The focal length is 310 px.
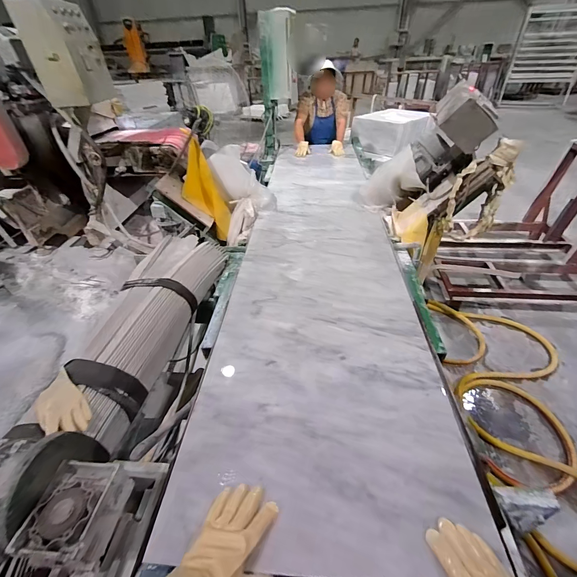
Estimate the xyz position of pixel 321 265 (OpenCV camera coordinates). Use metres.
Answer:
(0.121, -0.083, 1.122)

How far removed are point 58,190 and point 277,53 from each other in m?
1.771

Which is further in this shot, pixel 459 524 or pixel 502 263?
pixel 502 263

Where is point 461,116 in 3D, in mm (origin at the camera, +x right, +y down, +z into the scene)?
(628, -626, 1122)

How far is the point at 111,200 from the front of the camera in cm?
237.0

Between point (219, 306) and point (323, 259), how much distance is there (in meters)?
0.417

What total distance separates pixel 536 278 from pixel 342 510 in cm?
230.6

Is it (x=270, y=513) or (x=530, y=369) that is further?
(x=530, y=369)

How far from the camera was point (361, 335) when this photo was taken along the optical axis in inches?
34.78

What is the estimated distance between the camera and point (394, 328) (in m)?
0.913

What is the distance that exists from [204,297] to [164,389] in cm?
37.3

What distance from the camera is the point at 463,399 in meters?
1.482

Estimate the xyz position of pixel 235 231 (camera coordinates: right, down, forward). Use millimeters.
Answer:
(-258, -276, 1505)

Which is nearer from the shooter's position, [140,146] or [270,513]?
[270,513]

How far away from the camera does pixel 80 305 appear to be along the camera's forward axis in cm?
185.4

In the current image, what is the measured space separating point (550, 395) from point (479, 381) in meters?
0.318

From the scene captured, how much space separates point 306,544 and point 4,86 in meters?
2.611

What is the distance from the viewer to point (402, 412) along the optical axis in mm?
703

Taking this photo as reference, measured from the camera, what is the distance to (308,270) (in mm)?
1105

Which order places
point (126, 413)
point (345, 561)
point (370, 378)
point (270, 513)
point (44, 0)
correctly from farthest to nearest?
1. point (44, 0)
2. point (126, 413)
3. point (370, 378)
4. point (270, 513)
5. point (345, 561)

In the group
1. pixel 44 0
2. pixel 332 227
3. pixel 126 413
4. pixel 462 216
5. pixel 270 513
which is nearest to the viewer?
pixel 270 513

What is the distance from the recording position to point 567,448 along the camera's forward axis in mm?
1296

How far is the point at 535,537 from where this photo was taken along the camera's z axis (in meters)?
1.041
